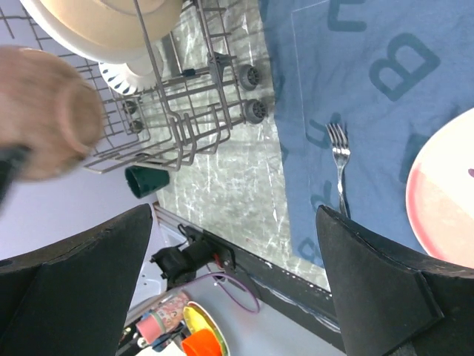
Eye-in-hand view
**Question:** Measure the sideways offset of the brown bowl near <49, 107> from the jaws.
**Answer:** Left 6.1 inches.

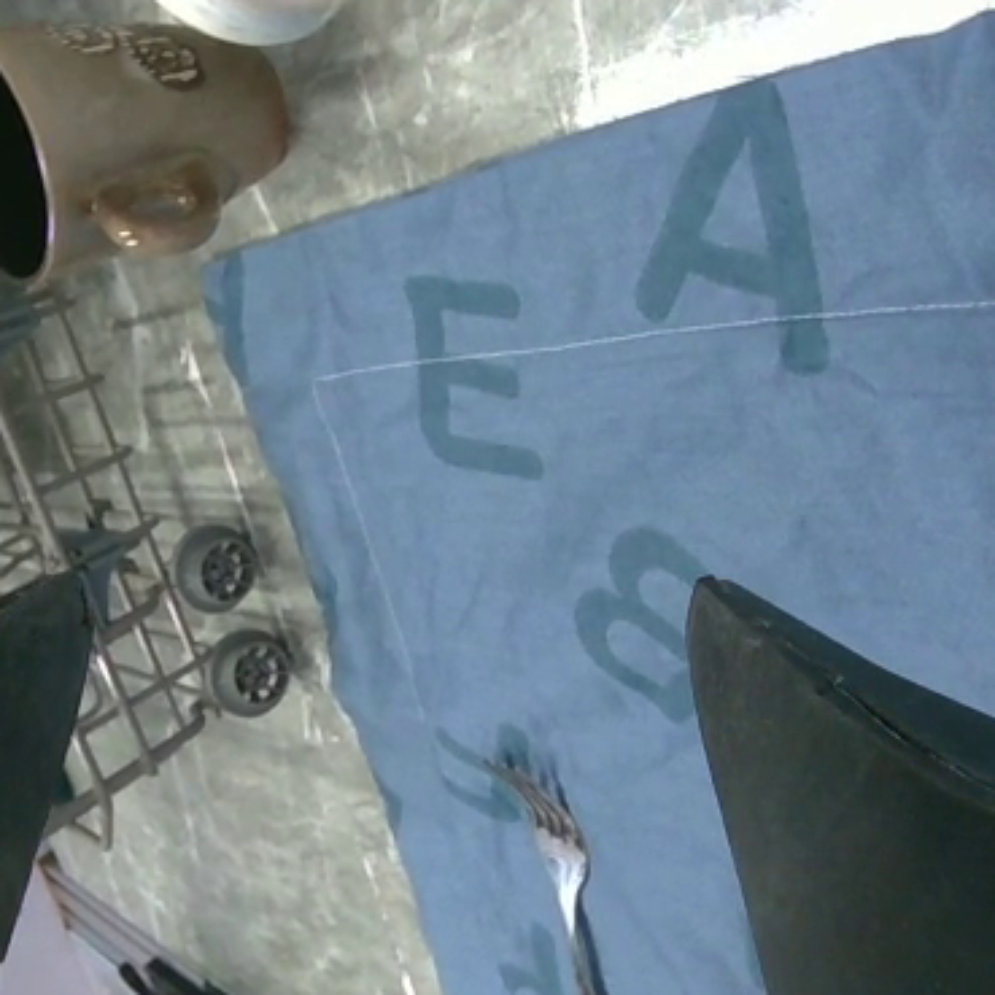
**Question:** Measure the sideways offset of the white speckled mug near <281, 14> from the jaws.
**Answer:** Left 1.0 inches.

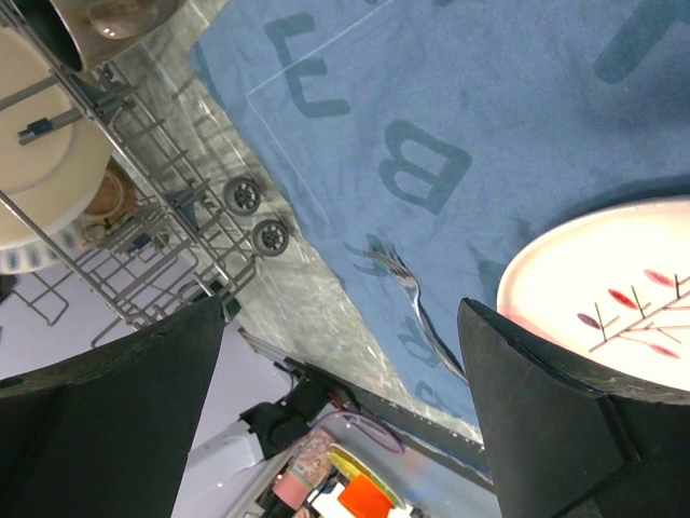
**Question:** Measure the sideways offset of the dish rack near <180, 196> from the jaws.
**Answer:** Left 5.4 inches.

